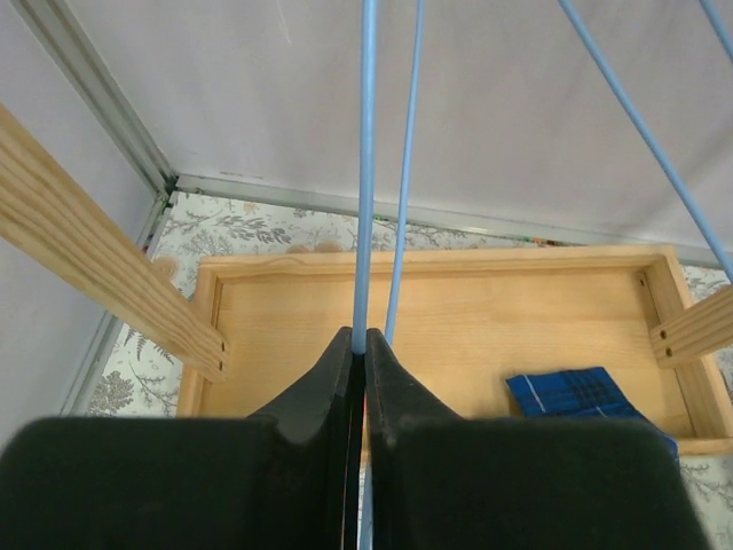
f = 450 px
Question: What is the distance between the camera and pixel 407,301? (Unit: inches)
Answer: About 21.6 in.

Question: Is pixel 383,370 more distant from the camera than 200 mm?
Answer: no

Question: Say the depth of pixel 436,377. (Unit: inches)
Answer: Pixel 436,377 sits about 20.0 in away.

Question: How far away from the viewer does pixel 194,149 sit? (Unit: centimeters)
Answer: About 60.1 cm.

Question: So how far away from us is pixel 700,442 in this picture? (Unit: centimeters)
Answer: Somewhere near 43.1 cm.

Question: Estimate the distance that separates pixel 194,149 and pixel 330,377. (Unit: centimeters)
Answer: That's roughly 58.8 cm.

